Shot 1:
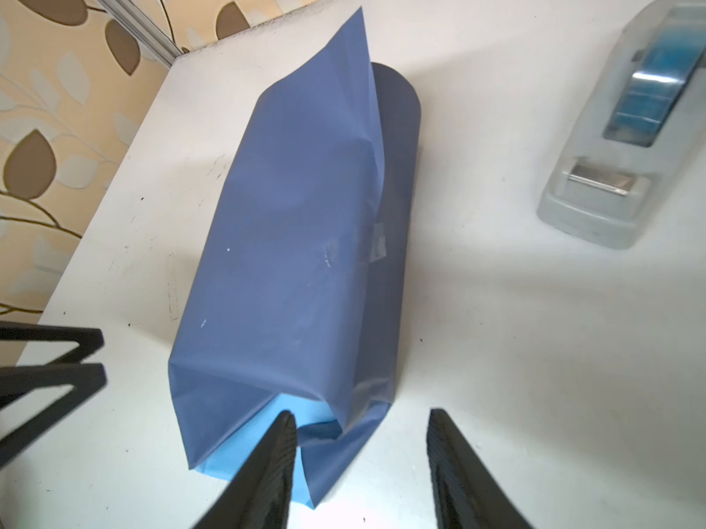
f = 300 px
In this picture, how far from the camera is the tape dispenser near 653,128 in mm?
138 mm.
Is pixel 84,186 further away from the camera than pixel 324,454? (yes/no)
Yes.
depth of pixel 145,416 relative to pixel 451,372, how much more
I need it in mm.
121 mm.
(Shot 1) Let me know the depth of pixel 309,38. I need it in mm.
400 mm.
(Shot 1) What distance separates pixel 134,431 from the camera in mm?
306 mm.
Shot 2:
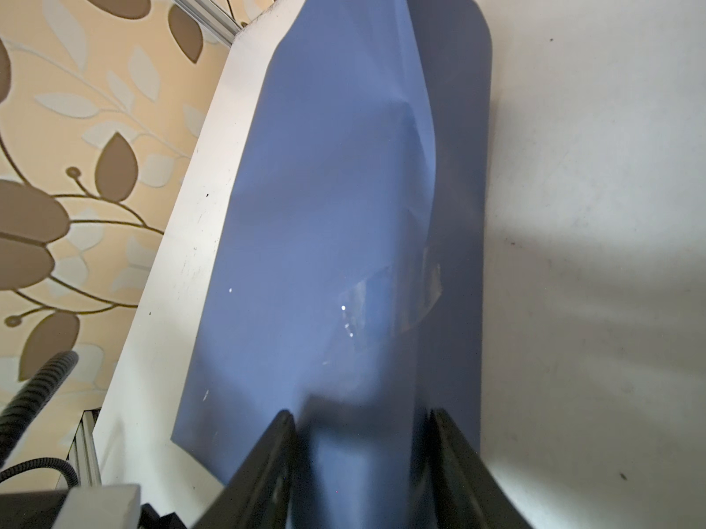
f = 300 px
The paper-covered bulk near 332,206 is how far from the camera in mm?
112 mm.
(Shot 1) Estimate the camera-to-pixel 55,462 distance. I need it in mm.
351 mm.
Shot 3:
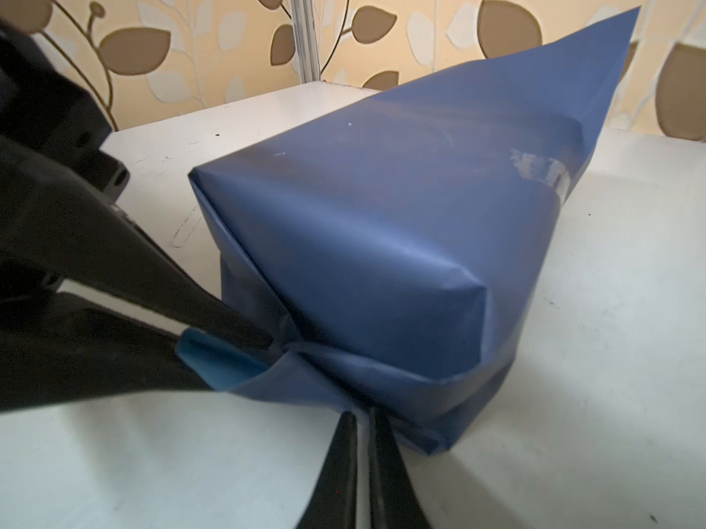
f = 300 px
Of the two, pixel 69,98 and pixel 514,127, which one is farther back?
Pixel 514,127.
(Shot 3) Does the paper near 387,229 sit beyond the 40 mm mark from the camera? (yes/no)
Yes.
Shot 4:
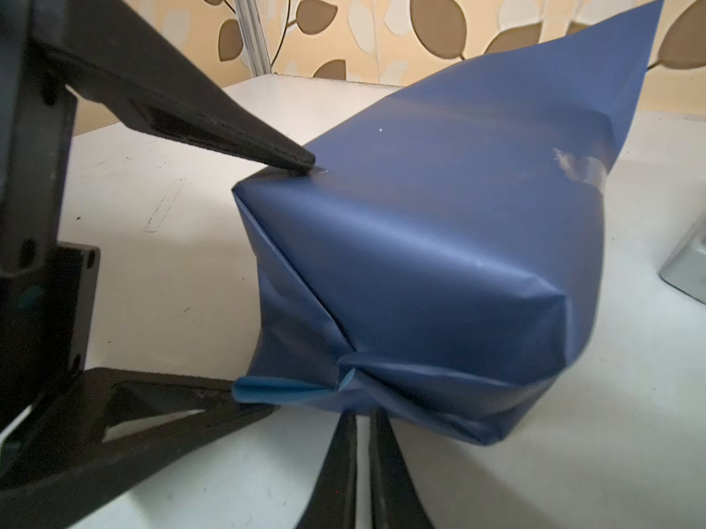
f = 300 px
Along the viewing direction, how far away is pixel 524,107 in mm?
154 mm.
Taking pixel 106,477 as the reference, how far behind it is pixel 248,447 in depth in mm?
39 mm.
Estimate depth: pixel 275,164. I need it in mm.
119 mm.
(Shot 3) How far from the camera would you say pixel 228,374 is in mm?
105 mm.
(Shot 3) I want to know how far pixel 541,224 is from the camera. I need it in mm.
89 mm.
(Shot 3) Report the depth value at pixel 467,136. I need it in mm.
129 mm.
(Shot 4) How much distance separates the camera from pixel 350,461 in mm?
72 mm.
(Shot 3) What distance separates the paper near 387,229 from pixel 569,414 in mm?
109 mm.
